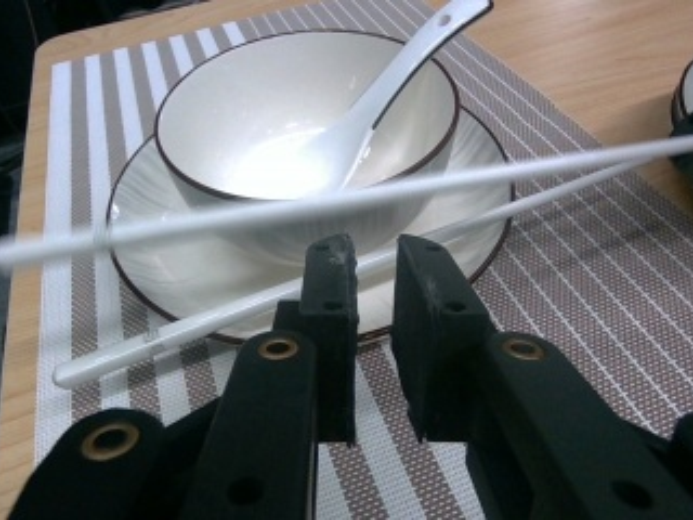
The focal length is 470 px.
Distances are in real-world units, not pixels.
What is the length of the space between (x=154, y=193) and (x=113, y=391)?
96 millimetres

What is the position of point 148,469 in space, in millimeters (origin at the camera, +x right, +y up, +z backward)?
(-23, -24, -52)

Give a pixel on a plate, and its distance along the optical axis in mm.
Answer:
[195,254], 215 mm

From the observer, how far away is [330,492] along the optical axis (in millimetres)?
158

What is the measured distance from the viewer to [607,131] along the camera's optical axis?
0.894 ft

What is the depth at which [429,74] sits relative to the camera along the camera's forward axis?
193 millimetres

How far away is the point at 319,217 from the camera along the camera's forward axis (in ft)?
0.488

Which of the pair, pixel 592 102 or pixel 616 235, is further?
pixel 592 102

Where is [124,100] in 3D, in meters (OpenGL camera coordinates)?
(-0.156, 0.112, -0.324)

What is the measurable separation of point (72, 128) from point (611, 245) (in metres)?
0.327

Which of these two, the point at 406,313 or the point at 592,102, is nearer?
the point at 406,313

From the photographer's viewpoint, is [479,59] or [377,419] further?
[479,59]

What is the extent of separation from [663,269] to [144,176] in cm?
24.5

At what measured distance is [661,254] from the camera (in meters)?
0.215

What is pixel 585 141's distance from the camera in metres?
0.267

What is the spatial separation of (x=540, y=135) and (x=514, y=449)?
24.9 cm

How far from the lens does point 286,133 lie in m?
0.225

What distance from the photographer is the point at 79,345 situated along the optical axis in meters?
0.200
